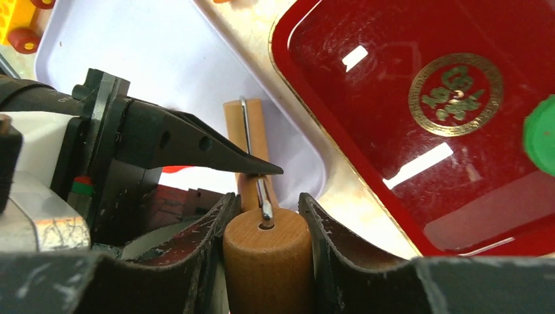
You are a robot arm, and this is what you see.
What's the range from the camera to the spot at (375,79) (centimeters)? approximately 20.6 cm
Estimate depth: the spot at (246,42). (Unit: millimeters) approximately 234 mm
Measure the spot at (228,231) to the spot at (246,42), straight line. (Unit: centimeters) approximately 18.5 cm
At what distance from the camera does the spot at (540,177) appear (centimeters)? approximately 18.7 cm
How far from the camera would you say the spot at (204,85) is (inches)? approximately 10.2 in
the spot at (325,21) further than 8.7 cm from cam yes
